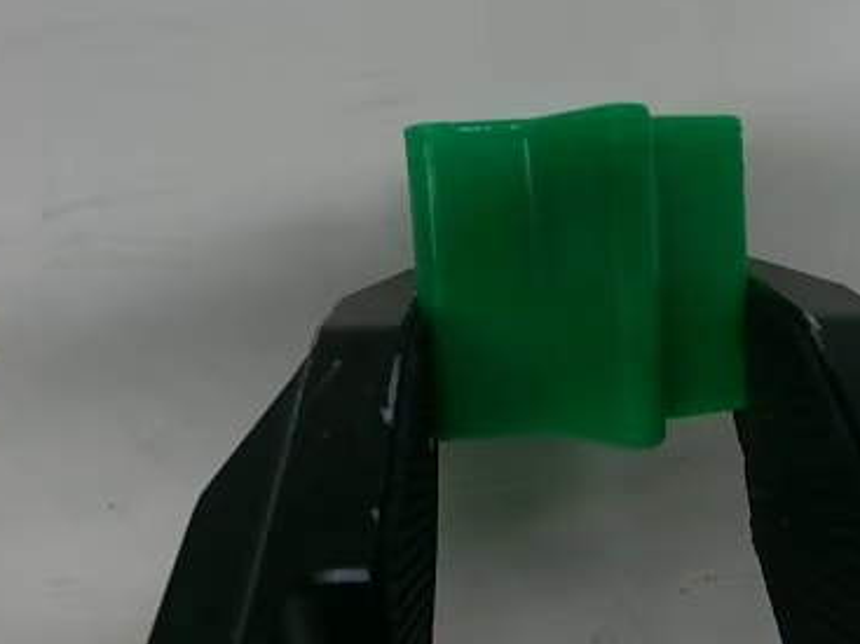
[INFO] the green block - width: 3.0 cm
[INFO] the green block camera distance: 8.1 cm
